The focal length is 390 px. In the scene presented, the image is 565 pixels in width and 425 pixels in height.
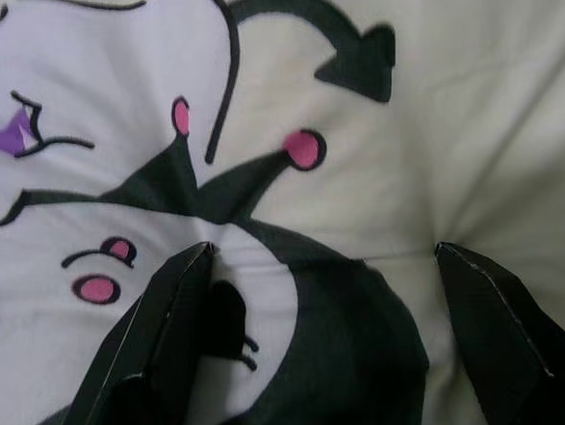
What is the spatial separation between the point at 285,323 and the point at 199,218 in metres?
0.04

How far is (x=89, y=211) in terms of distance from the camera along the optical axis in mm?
108

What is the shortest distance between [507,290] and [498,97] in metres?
0.05

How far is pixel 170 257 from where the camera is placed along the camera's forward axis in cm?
9.9

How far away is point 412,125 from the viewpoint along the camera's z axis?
0.10 meters

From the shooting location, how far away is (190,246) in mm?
107

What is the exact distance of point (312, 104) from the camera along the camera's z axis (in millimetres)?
104

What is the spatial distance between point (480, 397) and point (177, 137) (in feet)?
0.33

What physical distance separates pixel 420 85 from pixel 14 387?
0.12 meters

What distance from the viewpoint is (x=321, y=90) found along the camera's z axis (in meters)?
0.10

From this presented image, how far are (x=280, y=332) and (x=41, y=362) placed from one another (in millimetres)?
58

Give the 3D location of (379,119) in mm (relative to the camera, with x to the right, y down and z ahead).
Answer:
(25, -24, 97)

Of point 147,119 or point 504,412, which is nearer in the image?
point 504,412

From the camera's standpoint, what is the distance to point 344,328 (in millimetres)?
96

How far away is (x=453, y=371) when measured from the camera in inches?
3.74

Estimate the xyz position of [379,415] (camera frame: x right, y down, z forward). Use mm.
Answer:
(23, 47, 91)

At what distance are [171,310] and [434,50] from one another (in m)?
0.09

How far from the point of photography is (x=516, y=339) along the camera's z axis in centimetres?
7.2

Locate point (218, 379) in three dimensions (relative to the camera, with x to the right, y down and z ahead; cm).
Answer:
(-1.5, 4.1, 9.6)
